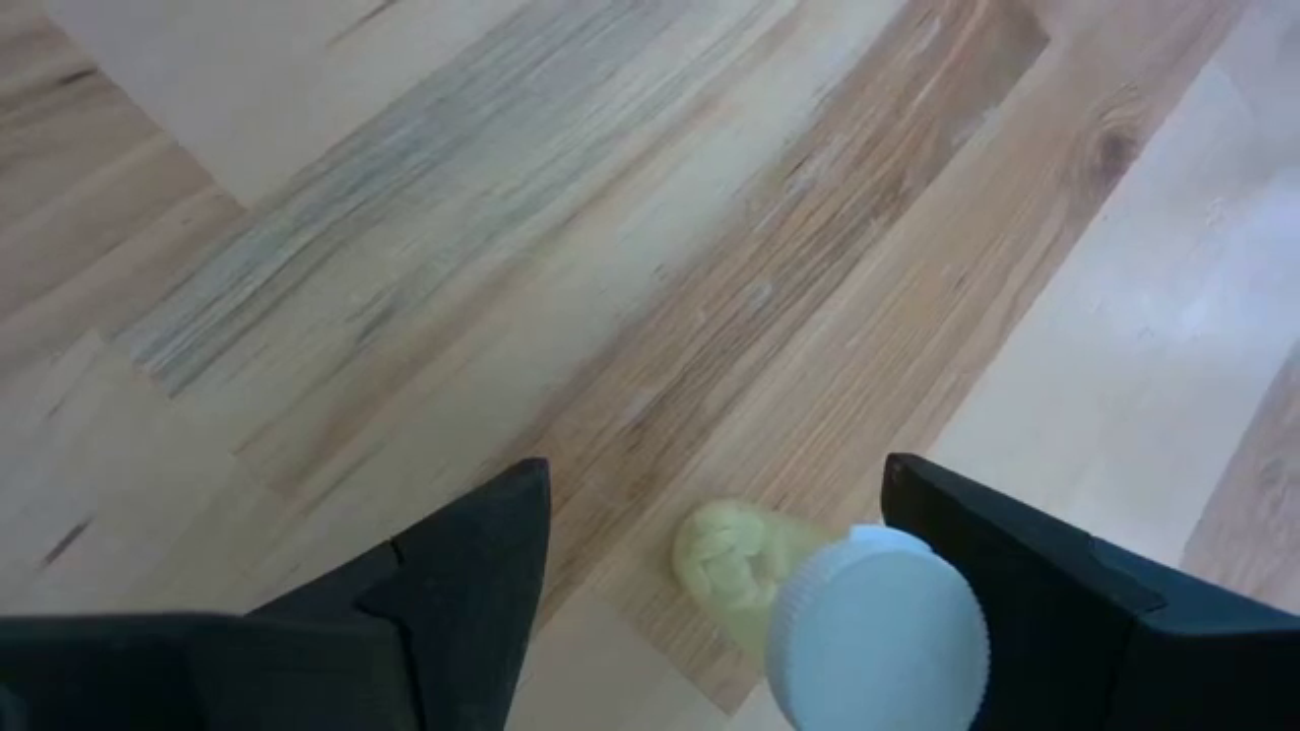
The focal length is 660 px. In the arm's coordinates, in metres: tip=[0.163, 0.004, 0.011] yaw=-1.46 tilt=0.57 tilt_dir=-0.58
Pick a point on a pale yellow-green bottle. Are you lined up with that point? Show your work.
Pale yellow-green bottle: pixel (864, 622)
Where the gripper would land: (662, 477)
Gap right in the image ≈ -0.009 m (measured in the arm's xy plane; from this camera angle, the point appears right of the landing spot)
Gap up in the image ≈ -0.008 m
Image right, in the arm's axes = (cos(yaw), sin(yaw)) = (cos(-1.46), sin(-1.46)) = (0.111, -0.994)
Image up, in the arm's axes = (-sin(yaw), cos(yaw)) = (0.994, 0.111)
Move = gap right × image right + gap up × image up = -0.009 × (0.111, -0.994) + (-0.008) × (0.994, 0.111) = (-0.009, 0.008) m
Target = tip + move = (0.163, 0.004) + (-0.009, 0.008) = (0.154, 0.012) m
Distance to move = √((-0.009)² + 0.008²) = 0.012 m
Lined up (within 0.02 m)? 0.012 < 0.02, so yes
